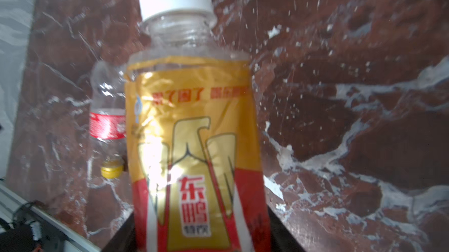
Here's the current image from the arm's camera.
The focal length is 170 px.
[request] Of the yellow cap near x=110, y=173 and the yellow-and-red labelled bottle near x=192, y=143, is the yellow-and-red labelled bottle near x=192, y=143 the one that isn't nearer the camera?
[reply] No
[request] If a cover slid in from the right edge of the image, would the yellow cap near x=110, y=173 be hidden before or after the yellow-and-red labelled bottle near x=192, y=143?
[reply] After
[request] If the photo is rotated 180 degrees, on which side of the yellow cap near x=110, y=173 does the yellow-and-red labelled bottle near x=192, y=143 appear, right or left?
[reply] Left
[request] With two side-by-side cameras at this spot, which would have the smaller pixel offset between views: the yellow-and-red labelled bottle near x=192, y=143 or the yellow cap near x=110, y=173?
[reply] The yellow cap
